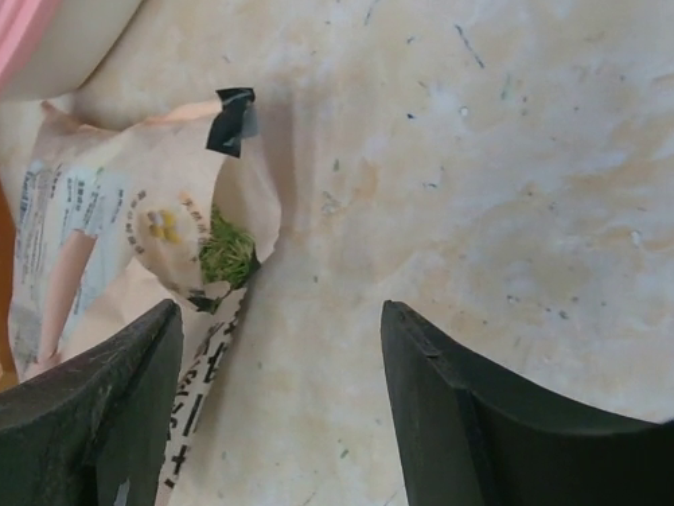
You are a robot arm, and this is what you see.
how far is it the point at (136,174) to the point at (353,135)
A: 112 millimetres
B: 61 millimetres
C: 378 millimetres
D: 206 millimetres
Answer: A
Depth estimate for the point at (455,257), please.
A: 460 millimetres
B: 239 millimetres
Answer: B
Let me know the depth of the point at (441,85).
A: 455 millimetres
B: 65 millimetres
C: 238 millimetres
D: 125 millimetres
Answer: C
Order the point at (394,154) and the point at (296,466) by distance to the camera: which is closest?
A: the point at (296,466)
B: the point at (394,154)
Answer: B
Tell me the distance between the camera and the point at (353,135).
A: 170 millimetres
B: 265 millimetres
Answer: B
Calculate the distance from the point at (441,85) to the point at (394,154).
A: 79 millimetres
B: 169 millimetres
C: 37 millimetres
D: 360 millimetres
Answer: C
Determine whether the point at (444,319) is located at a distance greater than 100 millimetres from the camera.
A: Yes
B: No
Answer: A
